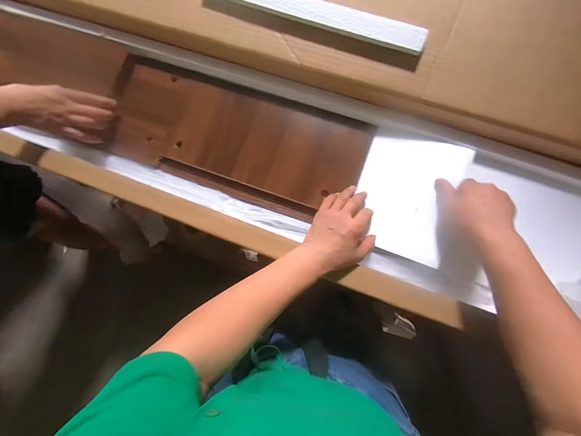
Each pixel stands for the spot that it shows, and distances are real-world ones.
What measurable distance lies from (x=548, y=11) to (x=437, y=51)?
14.9 centimetres

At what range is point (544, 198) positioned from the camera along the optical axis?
17.21 inches

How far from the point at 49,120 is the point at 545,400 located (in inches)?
29.42

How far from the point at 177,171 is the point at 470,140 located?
0.52 m

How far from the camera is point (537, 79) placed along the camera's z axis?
38.6 cm

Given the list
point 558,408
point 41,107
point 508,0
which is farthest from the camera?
point 41,107

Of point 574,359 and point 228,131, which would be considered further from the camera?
point 228,131

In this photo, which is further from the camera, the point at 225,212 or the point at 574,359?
the point at 225,212

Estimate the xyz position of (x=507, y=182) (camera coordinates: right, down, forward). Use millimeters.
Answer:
(370, -61, 443)

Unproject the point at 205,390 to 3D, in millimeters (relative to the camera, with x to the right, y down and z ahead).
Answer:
(-85, 173, 261)

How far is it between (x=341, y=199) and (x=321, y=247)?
89 mm

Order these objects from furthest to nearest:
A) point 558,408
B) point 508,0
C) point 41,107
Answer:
point 41,107 → point 508,0 → point 558,408

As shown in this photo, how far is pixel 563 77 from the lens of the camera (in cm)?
37.9

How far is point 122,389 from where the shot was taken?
0.684 ft

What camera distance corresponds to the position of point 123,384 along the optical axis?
0.697 ft

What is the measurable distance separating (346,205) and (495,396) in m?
0.43

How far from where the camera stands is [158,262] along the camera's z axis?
1247mm

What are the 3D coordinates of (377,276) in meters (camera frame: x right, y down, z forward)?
(0.130, 0.087, 0.387)

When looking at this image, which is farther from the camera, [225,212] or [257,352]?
[225,212]

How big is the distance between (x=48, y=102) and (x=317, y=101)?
1.448 feet

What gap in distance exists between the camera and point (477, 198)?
342 mm

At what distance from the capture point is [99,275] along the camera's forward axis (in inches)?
47.10

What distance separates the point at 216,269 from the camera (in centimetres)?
130.7
